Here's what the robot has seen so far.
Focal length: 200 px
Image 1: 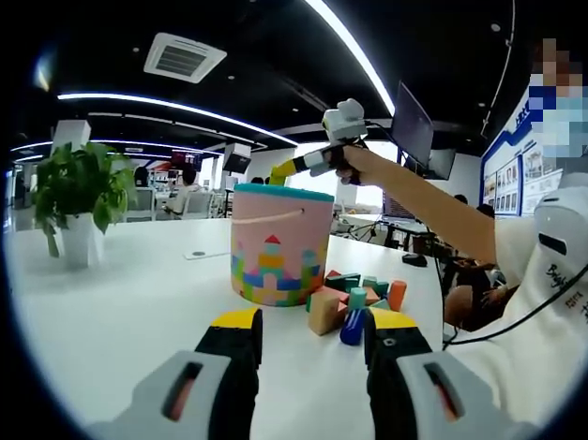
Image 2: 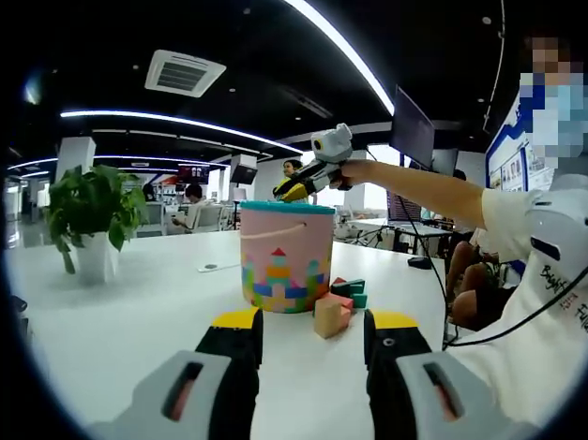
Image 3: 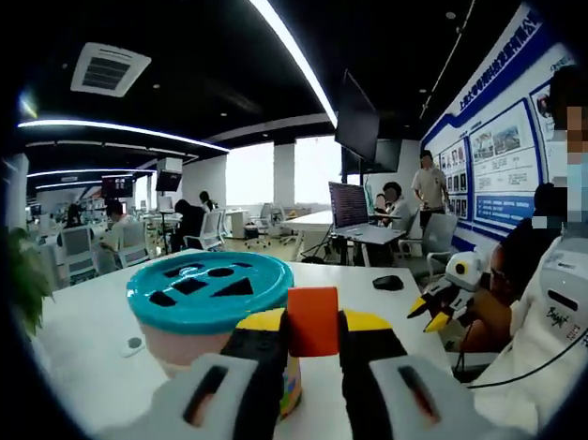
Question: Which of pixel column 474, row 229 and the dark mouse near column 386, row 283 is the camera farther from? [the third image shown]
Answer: pixel column 474, row 229

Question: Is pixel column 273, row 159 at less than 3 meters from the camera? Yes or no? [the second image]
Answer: no

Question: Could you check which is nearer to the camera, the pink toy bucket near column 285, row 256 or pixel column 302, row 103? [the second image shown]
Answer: pink toy bucket near column 285, row 256

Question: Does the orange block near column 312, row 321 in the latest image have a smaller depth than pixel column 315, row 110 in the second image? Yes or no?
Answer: yes

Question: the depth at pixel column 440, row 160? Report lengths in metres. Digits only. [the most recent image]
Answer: 2.573

